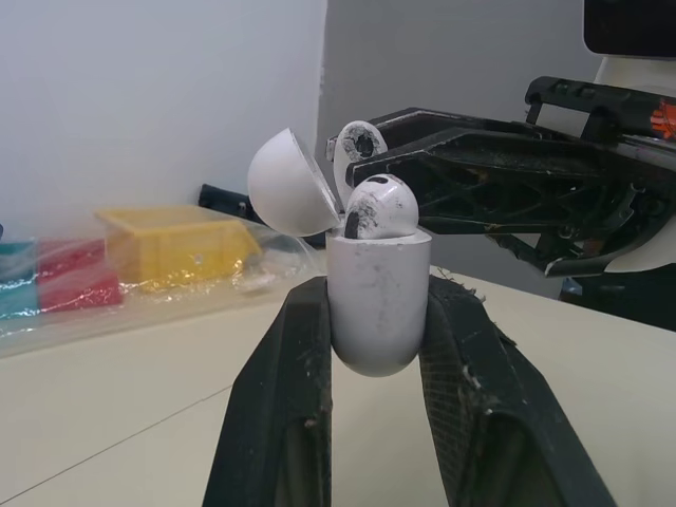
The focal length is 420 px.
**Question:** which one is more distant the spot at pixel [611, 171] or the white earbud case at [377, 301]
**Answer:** spot at pixel [611, 171]

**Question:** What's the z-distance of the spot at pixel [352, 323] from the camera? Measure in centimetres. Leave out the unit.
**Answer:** 7.9

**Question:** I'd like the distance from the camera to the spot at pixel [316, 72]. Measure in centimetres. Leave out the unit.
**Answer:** 89.2

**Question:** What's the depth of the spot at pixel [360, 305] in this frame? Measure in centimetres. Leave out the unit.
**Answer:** 7.7

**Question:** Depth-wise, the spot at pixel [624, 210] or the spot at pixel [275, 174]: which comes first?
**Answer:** spot at pixel [275, 174]

